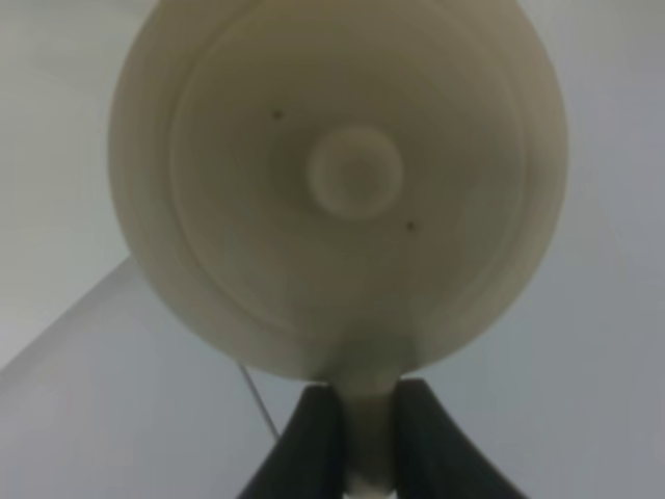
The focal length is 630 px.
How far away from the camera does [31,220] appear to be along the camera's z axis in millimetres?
314

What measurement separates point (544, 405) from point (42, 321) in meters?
0.299

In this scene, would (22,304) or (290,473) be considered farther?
(22,304)

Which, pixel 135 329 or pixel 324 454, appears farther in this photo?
pixel 135 329

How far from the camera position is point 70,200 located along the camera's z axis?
31.1cm

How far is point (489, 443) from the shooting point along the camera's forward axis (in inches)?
14.11

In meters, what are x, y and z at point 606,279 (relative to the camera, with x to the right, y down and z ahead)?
(0.127, 0.013, 0.300)

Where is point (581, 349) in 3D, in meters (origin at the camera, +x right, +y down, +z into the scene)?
(0.122, 0.049, 0.315)

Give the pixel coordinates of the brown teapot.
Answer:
[338,187]

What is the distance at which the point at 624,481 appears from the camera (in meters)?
0.330

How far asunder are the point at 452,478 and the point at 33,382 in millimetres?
377

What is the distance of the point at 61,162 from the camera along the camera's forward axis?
27.8cm

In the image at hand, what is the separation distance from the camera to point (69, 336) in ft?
1.258

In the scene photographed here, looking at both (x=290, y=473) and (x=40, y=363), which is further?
(x=40, y=363)

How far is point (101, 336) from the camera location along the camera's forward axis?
14.92 inches

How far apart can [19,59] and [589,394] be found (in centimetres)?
28.9

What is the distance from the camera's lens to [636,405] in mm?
315
